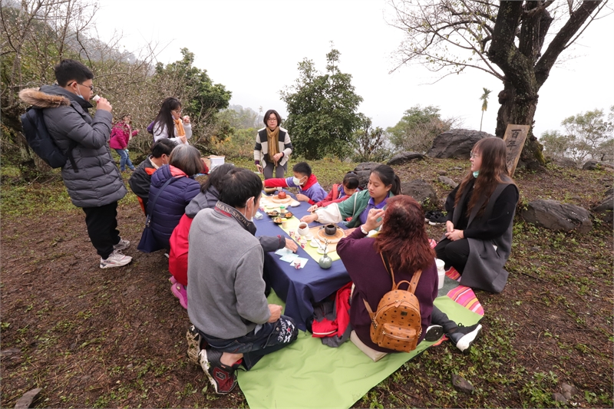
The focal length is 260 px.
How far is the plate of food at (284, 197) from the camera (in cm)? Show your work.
Opposite edges: (271, 200), (294, 200)
Physical size ≈ 36.6 cm
Size in pixels = 294 - 271 = 23 px
Depth = focal length × physical size / size in pixels = 260 × 36.6 / 23 = 413.7 cm
